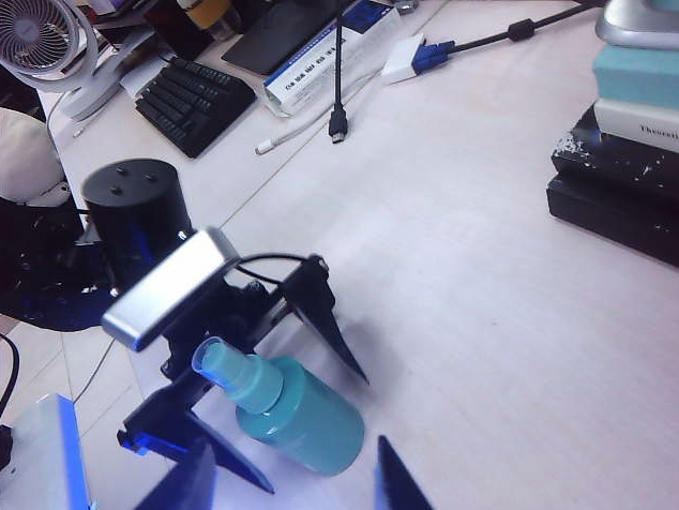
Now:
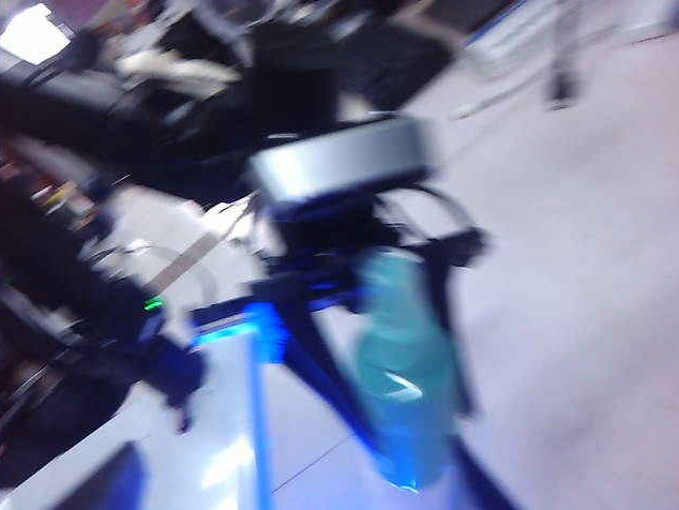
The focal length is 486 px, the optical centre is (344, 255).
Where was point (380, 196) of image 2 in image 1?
moved
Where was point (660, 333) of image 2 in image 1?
[418, 319]
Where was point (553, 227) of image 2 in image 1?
[340, 244]
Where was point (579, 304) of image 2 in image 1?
[362, 306]
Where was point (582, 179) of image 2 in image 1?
[359, 200]
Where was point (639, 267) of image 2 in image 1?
[402, 268]
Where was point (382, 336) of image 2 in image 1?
moved
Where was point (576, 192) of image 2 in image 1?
[356, 212]
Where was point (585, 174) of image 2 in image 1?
[361, 196]
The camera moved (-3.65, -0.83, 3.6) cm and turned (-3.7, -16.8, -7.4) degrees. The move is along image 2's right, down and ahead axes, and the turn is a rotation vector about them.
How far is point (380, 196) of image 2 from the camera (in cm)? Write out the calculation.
Match in image 1: it moved, so can't triangulate
Depth: about 18.9 cm
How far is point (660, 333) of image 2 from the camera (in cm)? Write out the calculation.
Match in image 1: (418, 319)
Lens distortion: small
With the camera's turn undone = (418, 319) rotated by (3.7, 16.8, 7.4) degrees = (566, 311)
Disparity in x = 566 - 660 = -94 px
Pixels from centre = 566 - 344 = 222 px
Depth = (focal length * move right - pixels from centre * move ahead) / disparity = (486 * (-3.65) - 222 * 3.6) / (-94) = (-1773.9 - 799.2) / (-94) = -2573.1 / (-94) = 27.4 cm
